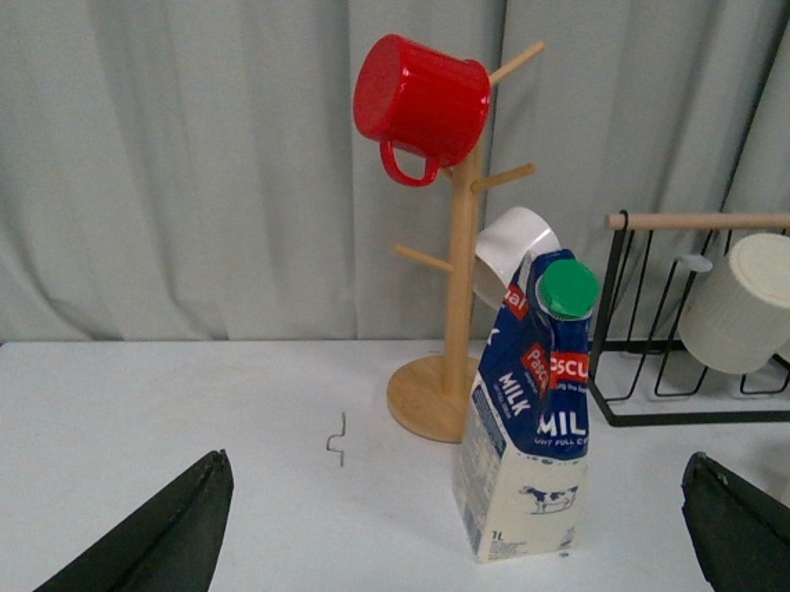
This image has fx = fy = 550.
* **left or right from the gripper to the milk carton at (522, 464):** right
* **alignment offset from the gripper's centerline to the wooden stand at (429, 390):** right: 2.2 centimetres; down: 22.9 centimetres
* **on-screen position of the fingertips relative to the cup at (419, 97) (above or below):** below
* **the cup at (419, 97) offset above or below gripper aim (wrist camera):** up: 2.9 centimetres
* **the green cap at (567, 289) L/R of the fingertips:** right
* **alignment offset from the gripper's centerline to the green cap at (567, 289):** right: 7.7 centimetres; down: 4.7 centimetres
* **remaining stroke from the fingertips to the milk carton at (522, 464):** 15.7 centimetres
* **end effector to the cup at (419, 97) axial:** 29.3 centimetres
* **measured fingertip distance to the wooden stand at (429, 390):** 41.6 centimetres
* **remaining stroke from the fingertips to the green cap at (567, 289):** 17.5 centimetres
